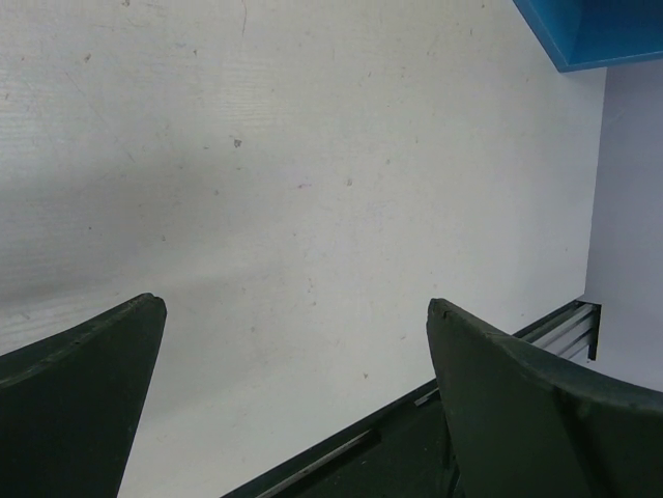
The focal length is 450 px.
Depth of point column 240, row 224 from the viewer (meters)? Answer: It's 0.266 m away.
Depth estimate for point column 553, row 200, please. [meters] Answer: Somewhere near 0.558 m.
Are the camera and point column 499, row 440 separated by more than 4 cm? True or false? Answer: True
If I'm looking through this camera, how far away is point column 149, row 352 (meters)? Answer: About 0.136 m.
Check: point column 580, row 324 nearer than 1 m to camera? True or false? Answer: True
